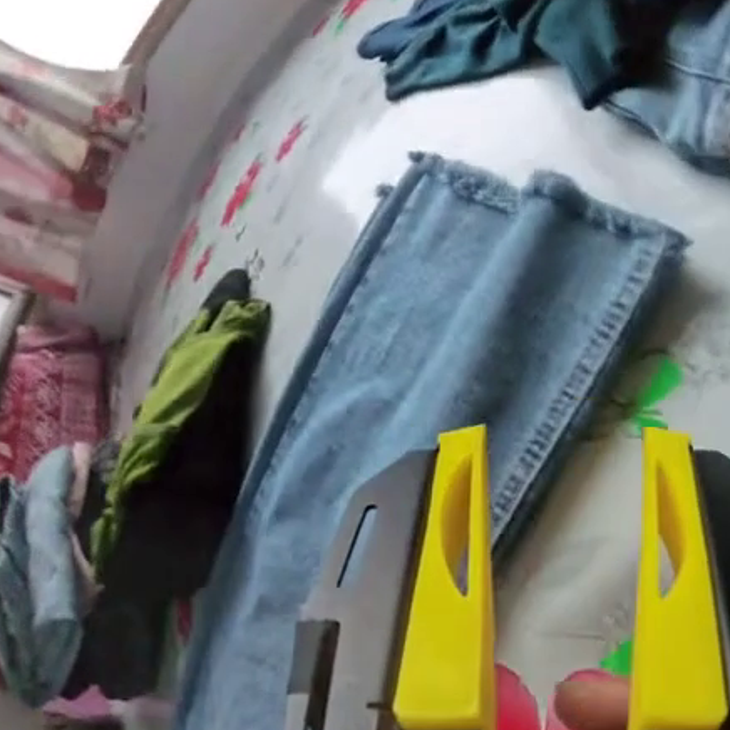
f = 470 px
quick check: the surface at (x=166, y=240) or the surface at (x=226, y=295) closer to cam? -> The surface at (x=226, y=295) sits closer.
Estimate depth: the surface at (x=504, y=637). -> About 9.0 inches from the camera.
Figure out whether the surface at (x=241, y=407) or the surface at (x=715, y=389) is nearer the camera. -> The surface at (x=715, y=389) is closest.
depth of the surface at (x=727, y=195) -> It's about 8.0 inches away.
